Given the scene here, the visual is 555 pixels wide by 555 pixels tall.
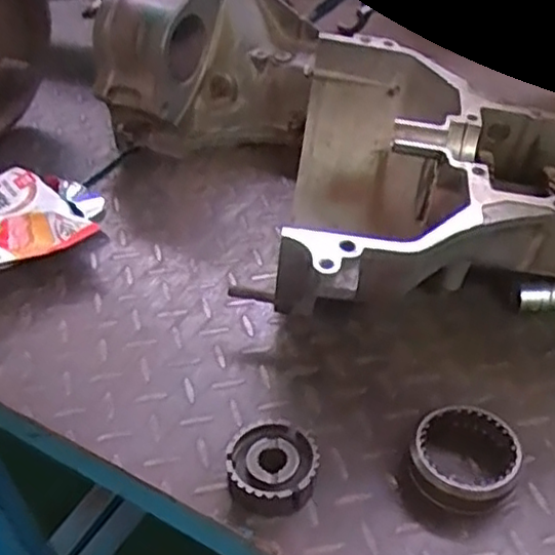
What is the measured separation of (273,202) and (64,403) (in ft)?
0.899

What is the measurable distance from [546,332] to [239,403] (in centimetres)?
23.9

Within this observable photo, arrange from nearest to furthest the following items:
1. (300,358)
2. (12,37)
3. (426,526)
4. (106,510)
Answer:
(426,526) < (300,358) < (12,37) < (106,510)

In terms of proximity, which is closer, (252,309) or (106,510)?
(252,309)

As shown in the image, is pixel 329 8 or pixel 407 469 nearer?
pixel 407 469

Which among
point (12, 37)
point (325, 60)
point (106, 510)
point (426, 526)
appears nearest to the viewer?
point (426, 526)

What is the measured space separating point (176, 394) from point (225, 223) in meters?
0.205

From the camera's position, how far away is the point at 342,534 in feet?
1.331

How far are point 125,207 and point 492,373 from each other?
364mm

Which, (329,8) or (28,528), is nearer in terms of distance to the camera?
(28,528)

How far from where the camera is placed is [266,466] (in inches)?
16.47

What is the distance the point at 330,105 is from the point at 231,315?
21.8 centimetres

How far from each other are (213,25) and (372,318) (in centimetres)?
35.7

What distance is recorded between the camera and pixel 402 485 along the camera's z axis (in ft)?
1.401

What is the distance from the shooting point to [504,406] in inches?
18.27

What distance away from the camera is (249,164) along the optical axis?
2.276 feet

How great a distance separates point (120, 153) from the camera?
2.437 ft

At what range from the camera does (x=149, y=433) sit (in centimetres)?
46.1

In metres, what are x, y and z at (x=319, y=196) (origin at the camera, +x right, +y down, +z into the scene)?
(0.038, -0.073, 0.632)

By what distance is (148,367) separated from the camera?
50.5 cm

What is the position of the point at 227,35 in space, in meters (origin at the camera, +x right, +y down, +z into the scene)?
(-0.050, -0.242, 0.707)

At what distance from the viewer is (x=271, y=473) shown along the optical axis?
1.364 feet

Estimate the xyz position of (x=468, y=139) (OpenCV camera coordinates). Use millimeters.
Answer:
(147, -106, 536)
